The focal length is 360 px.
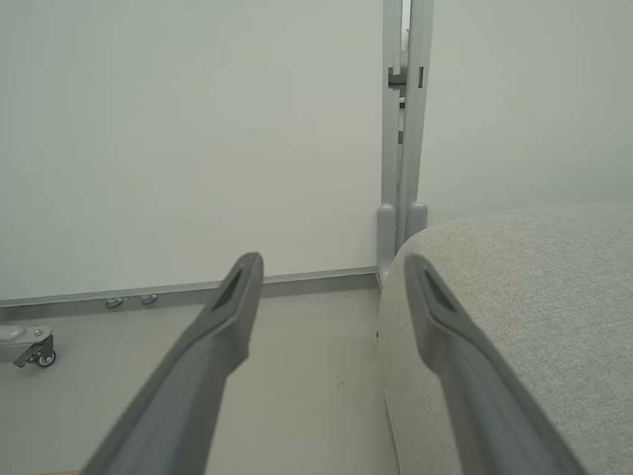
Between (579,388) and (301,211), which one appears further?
(301,211)

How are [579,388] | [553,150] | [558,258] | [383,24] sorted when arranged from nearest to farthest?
[579,388], [558,258], [383,24], [553,150]

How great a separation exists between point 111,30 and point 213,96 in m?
0.18

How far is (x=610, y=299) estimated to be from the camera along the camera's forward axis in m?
0.27

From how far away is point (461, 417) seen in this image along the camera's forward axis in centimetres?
6.8

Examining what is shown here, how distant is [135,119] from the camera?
23.88 inches

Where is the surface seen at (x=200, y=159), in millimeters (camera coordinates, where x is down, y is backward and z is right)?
(-143, -649, -212)

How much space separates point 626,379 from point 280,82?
576 mm

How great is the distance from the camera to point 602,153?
0.67 meters

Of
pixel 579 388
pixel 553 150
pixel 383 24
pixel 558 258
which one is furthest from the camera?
pixel 553 150

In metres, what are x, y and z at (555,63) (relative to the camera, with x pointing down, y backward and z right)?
(-0.298, -0.583, 0.410)

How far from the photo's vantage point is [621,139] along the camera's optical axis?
653 mm

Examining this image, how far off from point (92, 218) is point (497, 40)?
805 millimetres

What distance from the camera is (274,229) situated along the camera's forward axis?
72.9 cm

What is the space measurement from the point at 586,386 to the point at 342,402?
1.423ft

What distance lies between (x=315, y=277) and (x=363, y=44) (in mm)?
471

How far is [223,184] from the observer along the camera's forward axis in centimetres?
67.5

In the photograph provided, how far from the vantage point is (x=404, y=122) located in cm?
63.4

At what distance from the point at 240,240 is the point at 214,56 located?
34.7 centimetres

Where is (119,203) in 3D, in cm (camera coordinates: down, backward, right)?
(-6.5, -68.2, -38.2)

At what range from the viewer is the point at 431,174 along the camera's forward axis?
0.68 m

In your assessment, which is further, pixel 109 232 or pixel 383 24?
pixel 109 232

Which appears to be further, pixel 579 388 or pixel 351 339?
pixel 351 339
